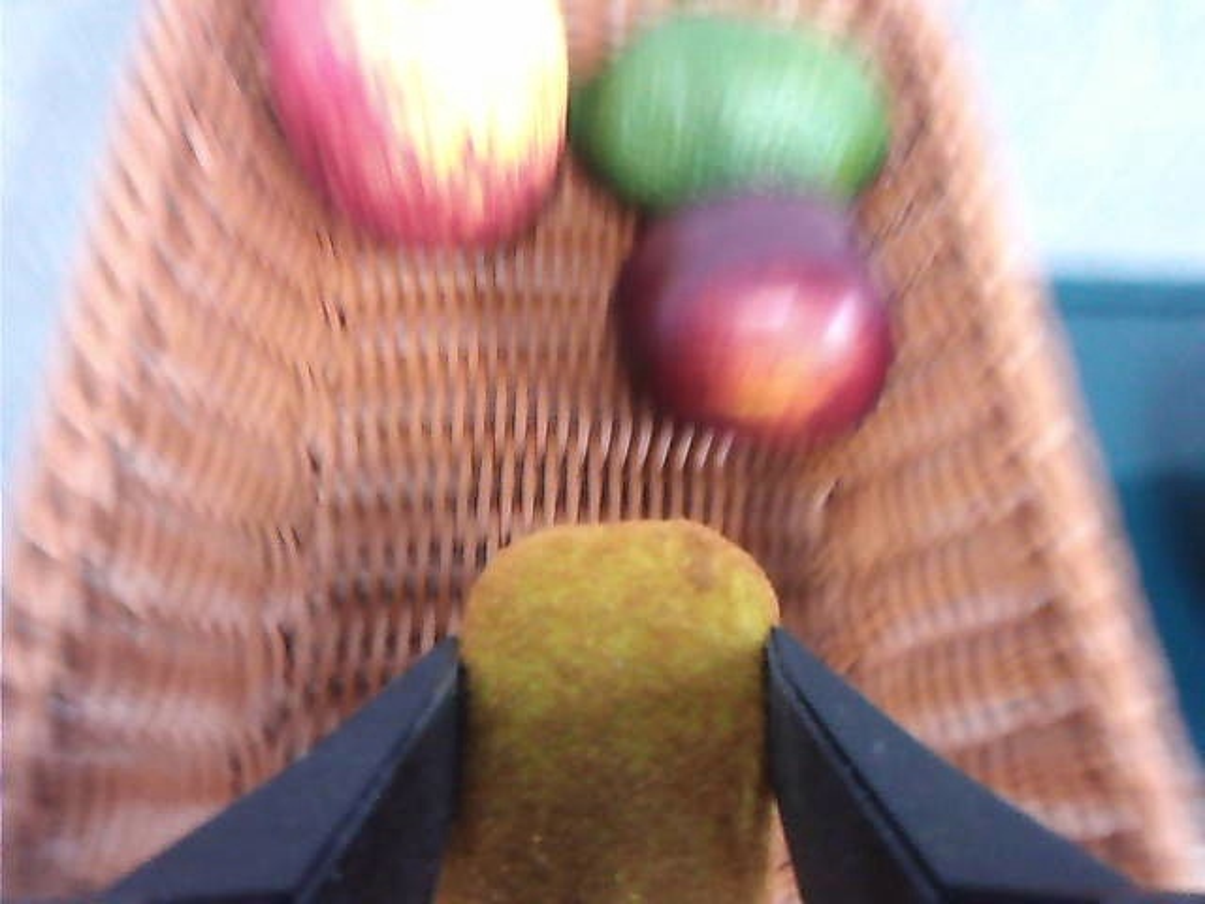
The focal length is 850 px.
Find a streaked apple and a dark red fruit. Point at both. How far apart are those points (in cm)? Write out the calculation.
Streaked apple: at (420, 104), depth: about 18.2 cm
Dark red fruit: at (757, 315), depth: about 17.5 cm
Offset in the image plane: about 8.4 cm
Depth offset = 18.2 - 17.5 = 0.7 cm
Total distance = sqrt(offset in the image plane^2 + depth offset^2) = sqrt(8.4^2 + 0.7^2) = 8.4 cm
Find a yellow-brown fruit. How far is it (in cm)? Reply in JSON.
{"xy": [618, 707], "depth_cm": 10.2}
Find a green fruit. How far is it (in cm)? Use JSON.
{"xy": [733, 104], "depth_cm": 20.1}
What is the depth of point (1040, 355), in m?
0.18
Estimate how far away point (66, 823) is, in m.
0.13
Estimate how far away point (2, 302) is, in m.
0.23
